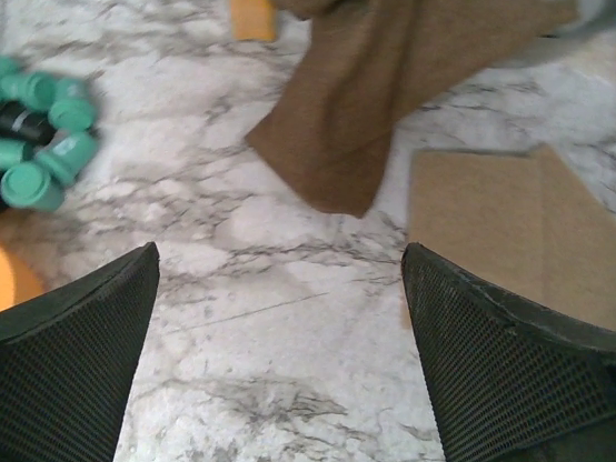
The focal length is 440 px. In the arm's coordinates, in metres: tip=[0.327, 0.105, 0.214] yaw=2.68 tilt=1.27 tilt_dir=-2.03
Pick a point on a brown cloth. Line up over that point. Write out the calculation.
Brown cloth: at (411, 13)
Going straight down, the gripper lands at: (286, 330)
Gap right in the image ≈ 0.091 m
Gap up in the image ≈ 0.201 m
Image right, in the arm's axes = (cos(yaw), sin(yaw)) = (cos(2.68), sin(2.68)) = (-0.895, 0.445)
Image up, in the arm's axes = (-sin(yaw), cos(yaw)) = (-0.445, -0.895)
Move = gap right × image right + gap up × image up = 0.091 × (-0.895, 0.445) + 0.201 × (-0.445, -0.895) = (-0.171, -0.139) m
Target = tip + move = (0.327, 0.105) + (-0.171, -0.139) = (0.156, -0.034) m
Length of the move = √((-0.171)² + (-0.139)²) = 0.220 m
Already lined up (within 0.02 m)? 0.220 ≥ 0.02, so no
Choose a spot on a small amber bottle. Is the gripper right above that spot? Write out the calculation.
Small amber bottle: at (254, 14)
Going straight down, the gripper lands at: (286, 330)
Gap right in the image ≈ -0.027 m
Gap up in the image ≈ 0.265 m
Image right, in the arm's axes = (cos(yaw), sin(yaw)) = (cos(2.68), sin(2.68)) = (-0.895, 0.445)
Image up, in the arm's axes = (-sin(yaw), cos(yaw)) = (-0.445, -0.895)
Move = gap right × image right + gap up × image up = -0.027 × (-0.895, 0.445) + 0.265 × (-0.445, -0.895) = (-0.094, -0.249) m
Target = tip + move = (0.327, 0.105) + (-0.094, -0.249) = (0.233, -0.144) m
Length of the move = √((-0.094)² + (-0.249)²) = 0.266 m
Lined up (within 0.02 m)? 0.266 ≥ 0.02, so no
